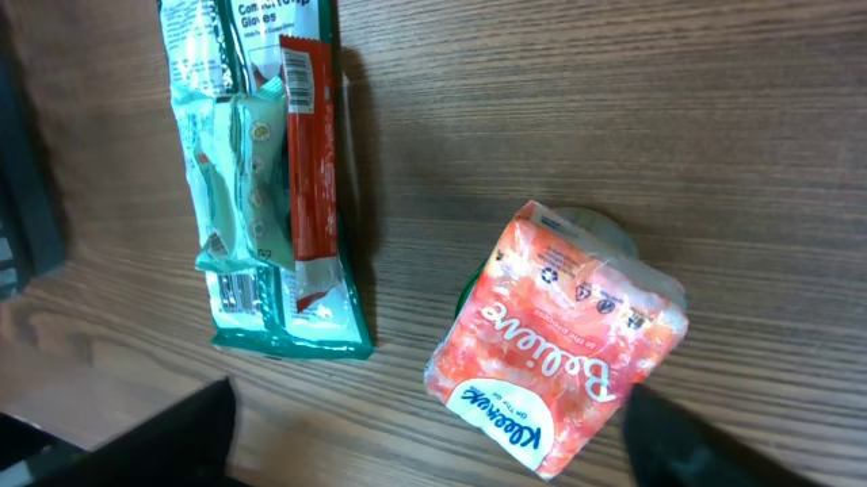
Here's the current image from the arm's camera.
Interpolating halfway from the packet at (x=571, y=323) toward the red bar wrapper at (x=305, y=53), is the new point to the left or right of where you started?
left
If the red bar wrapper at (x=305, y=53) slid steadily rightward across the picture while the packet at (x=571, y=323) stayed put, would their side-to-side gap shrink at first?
yes
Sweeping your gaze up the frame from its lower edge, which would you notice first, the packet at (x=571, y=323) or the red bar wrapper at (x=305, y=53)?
the packet
